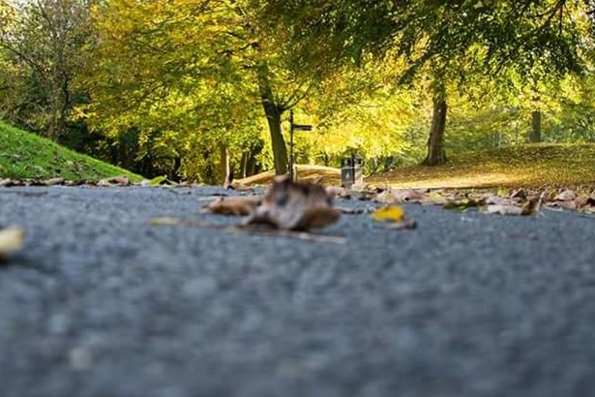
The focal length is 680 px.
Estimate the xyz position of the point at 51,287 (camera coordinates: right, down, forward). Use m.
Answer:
(-0.37, 0.13, 1.04)

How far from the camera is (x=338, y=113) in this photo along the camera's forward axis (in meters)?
22.3

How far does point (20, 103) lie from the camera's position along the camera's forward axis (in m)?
26.1

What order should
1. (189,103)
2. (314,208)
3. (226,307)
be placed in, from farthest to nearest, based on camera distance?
(189,103)
(314,208)
(226,307)

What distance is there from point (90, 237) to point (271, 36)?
48.4 feet

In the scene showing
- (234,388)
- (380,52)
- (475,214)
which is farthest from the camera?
(380,52)

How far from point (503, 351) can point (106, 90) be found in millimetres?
19641

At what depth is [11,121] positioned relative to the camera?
2596 centimetres

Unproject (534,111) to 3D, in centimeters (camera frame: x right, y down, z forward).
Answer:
(1043, -382, 2975)

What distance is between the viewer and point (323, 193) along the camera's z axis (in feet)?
6.61

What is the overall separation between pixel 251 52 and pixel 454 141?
25.1m

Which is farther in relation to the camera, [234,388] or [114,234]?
[114,234]

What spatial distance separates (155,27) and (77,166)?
9.18 m

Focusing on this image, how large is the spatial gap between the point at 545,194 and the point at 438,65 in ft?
29.9

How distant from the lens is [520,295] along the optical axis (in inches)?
46.0

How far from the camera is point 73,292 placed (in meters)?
1.02

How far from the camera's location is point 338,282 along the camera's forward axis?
124cm

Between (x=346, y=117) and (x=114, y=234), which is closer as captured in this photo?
(x=114, y=234)

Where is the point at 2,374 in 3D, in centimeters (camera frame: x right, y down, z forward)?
(-28, 17, 67)

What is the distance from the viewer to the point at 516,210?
3.35m

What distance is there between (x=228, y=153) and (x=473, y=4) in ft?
62.3

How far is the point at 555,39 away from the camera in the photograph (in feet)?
45.3

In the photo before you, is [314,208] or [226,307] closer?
[226,307]
